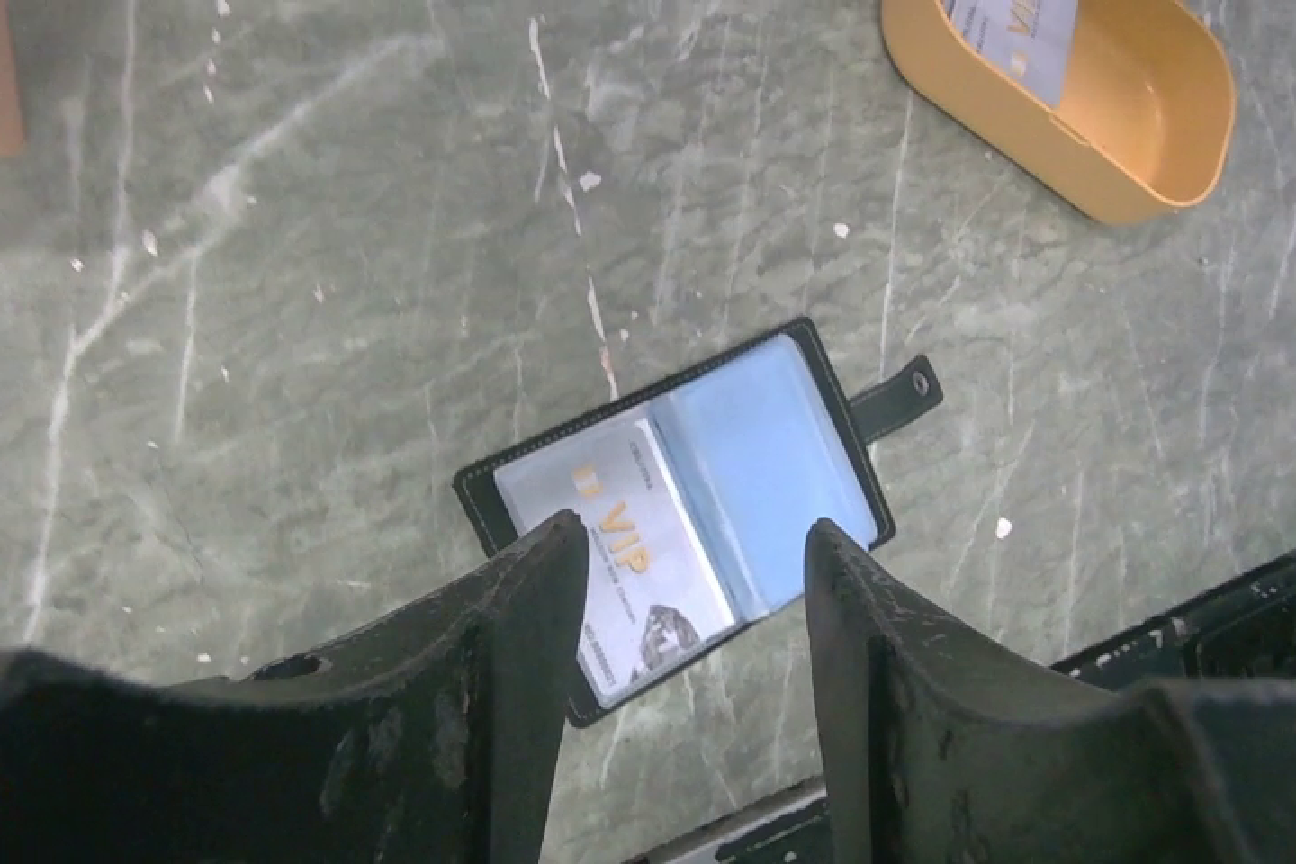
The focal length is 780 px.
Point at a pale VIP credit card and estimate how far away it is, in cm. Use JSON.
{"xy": [598, 476], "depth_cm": 28.5}
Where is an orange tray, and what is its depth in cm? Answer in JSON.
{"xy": [1134, 144], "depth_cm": 41.5}
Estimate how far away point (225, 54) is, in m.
0.251
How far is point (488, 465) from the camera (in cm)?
27.3
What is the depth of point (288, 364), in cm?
25.4
